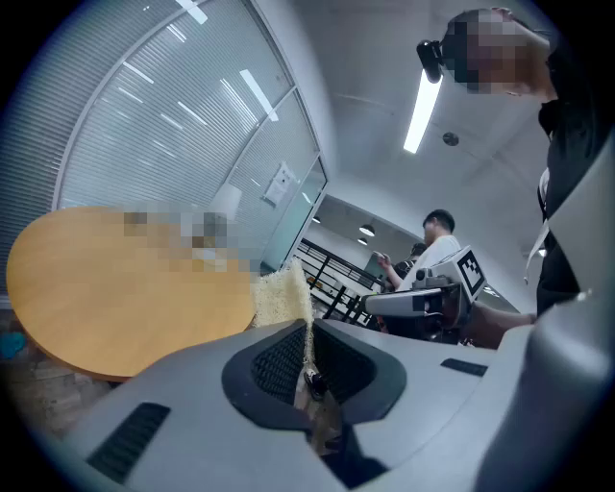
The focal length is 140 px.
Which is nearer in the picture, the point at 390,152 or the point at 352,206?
the point at 390,152

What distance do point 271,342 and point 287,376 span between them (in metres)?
0.03

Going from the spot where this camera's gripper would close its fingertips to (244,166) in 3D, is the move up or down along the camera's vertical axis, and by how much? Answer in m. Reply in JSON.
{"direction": "up", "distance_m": 0.811}

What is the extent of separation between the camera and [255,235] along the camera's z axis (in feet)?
5.90

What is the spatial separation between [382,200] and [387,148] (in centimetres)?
98.1

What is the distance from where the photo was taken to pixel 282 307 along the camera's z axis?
0.13 metres

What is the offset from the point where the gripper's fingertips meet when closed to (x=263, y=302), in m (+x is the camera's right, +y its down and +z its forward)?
(-0.049, -0.001, 0.021)

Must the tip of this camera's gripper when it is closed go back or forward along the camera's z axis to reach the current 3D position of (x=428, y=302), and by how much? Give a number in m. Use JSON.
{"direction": "forward", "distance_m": 0.033}

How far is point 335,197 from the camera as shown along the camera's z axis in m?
2.95

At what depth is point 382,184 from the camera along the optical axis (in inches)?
103.70

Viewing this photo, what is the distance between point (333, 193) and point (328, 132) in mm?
1245

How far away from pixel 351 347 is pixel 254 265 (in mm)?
2125

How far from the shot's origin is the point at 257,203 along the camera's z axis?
1577mm

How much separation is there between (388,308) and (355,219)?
431.4cm

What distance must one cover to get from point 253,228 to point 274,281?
5.645ft

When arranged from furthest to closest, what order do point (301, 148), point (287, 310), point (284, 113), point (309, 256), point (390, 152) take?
point (309, 256) > point (390, 152) > point (301, 148) > point (284, 113) > point (287, 310)

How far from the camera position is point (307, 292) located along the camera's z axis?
125 millimetres

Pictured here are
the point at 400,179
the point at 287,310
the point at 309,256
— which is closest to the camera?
the point at 287,310

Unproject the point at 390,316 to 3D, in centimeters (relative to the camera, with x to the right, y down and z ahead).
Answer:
(9.9, 8.2, 14.9)

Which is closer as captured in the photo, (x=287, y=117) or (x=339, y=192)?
(x=287, y=117)

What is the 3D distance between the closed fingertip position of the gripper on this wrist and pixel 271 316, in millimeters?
46

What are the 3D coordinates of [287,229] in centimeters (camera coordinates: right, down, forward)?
(-34.1, -32.6, 258.2)

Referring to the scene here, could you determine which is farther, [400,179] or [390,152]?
[400,179]

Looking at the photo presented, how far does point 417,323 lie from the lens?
0.14m

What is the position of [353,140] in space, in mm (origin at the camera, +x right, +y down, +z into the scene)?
(848, -1953, 2247)

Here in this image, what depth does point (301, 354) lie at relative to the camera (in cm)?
9.4

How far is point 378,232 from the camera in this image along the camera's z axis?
3.98 m
